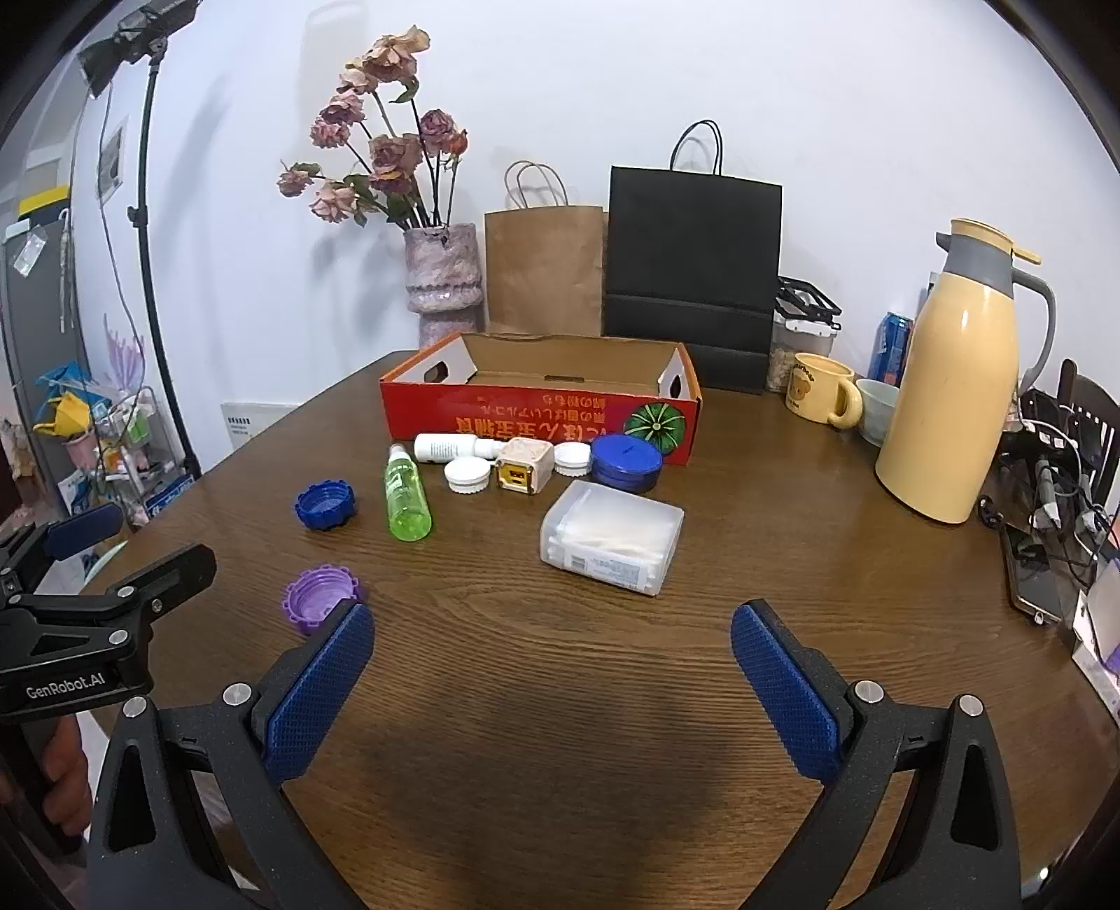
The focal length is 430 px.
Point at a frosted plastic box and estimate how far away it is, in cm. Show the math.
Location: (608, 535)
Opposite edges: (545, 516), (672, 554)
Size in pixels = sqrt((672 - 545)**2 + (554 - 516)**2) = 133 px
Actual size ~ 8.5 cm
Depth = focal length * actual size / size in pixels = 430 * 8.5 / 133 = 27.5 cm
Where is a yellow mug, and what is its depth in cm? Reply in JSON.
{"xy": [822, 386], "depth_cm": 49.2}
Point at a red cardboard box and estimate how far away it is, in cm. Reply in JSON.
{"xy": [569, 400], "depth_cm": 39.6}
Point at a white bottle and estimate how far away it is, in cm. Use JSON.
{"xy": [433, 446], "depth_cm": 40.1}
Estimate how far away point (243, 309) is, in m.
0.862
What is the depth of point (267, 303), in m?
0.840
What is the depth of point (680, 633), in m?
0.244
